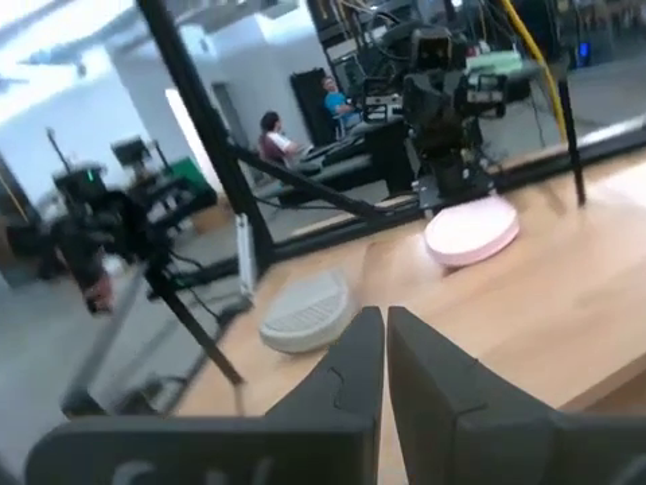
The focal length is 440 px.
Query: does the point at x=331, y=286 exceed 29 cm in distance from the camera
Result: yes
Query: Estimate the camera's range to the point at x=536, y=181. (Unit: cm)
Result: 70.5 cm
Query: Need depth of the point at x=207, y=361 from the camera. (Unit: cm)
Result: 56.8 cm
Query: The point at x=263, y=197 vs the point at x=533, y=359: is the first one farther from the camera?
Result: yes
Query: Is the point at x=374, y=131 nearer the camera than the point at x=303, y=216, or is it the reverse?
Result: the point at x=303, y=216
